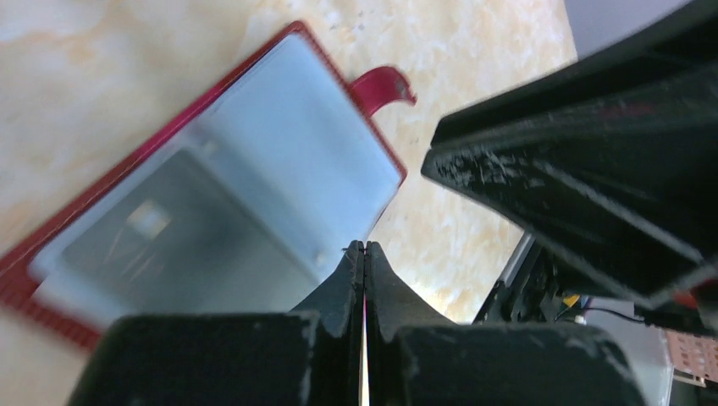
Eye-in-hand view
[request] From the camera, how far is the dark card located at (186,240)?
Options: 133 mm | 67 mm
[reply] 133 mm
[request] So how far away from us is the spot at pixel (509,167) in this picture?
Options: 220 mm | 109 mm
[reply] 109 mm
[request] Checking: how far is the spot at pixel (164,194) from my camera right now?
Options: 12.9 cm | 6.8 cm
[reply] 12.9 cm
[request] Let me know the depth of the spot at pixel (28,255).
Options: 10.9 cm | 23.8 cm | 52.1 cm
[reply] 10.9 cm
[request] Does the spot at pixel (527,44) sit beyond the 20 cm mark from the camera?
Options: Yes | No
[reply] Yes
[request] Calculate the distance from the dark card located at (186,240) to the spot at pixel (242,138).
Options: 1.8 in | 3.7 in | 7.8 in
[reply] 1.8 in
